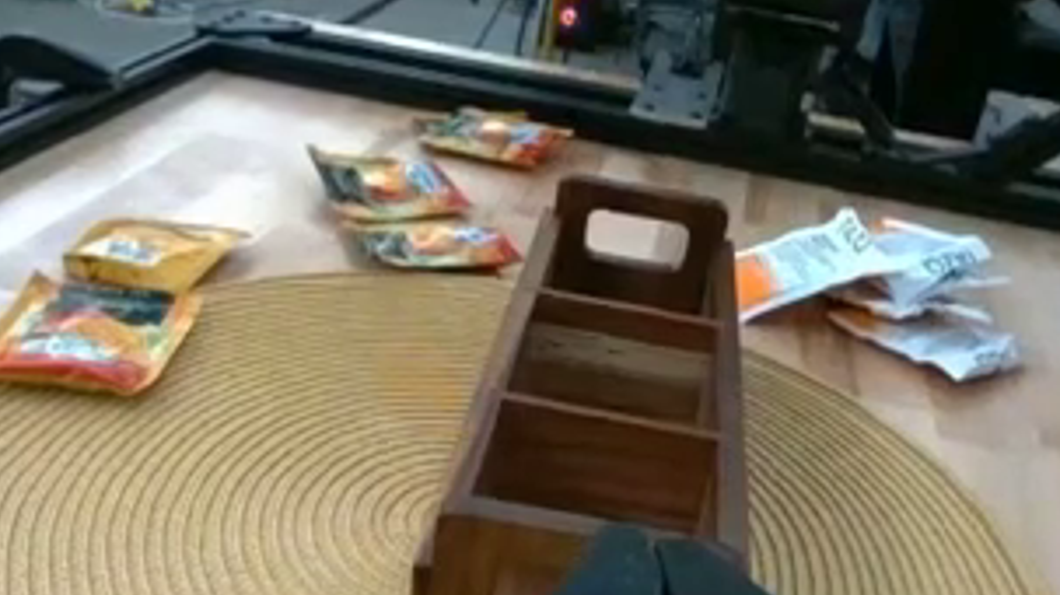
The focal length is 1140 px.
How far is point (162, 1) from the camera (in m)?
3.491
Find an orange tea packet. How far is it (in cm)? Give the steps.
Position in the image: (488, 134)
Edges: (420, 131), (556, 143)
Apparent span = sqrt((556 - 420)^2 + (143 - 131)^2) = 137 px
Real span ≈ 8.3 cm
Depth = focal length * real span / apparent span = 1140 * 8.3 / 137 = 69.1 cm
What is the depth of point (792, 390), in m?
0.470
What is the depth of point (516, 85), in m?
0.774
